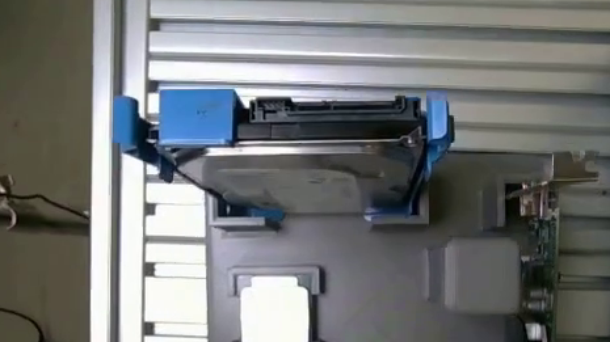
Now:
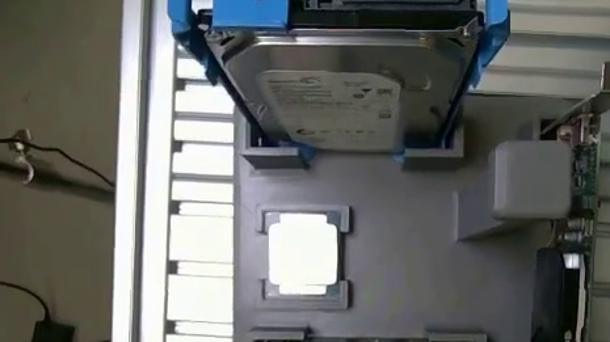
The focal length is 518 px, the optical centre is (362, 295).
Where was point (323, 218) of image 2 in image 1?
[294, 280]
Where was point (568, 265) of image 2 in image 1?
[531, 336]
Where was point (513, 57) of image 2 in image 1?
[477, 112]
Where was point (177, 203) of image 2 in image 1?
[151, 265]
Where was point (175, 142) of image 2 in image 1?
[147, 205]
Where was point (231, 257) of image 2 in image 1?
[205, 318]
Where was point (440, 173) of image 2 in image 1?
[409, 232]
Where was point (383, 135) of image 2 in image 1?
[349, 203]
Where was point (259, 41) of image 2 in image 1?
[207, 152]
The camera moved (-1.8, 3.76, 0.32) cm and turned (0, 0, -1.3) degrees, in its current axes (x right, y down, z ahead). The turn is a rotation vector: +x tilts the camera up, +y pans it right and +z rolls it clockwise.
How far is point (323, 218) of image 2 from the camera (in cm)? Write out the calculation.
Match in image 1: (294, 280)
Lens distortion: small
With the camera's turn undone = (294, 280) rotated by (0, 0, 1.3) degrees = (294, 278)
Parallax in y = 278 - 218 = 60 px
Pixels from centre = 278 - 295 = -17 px
Depth = (focal length * move down - pixels from centre * move ahead) / parallax = (518 * 3.76 - (-17) * 0.32) / 60 = (1947.68 - (-5.44)) / 60 = 1953.12 / 60 = 32.6 cm
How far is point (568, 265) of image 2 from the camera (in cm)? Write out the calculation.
Match in image 1: (531, 336)
Lens distortion: small
With the camera's turn undone = (531, 336) rotated by (0, 0, 1.3) degrees = (530, 340)
Parallax in y = 340 - 265 = 75 px
Pixels from centre = 340 - 295 = 45 px
Depth = (focal length * move down - pixels from centre * move ahead) / parallax = (518 * 3.76 - 45 * 0.32) / 75 = (1947.68 - 14.4) / 75 = 1933.28 / 75 = 25.8 cm
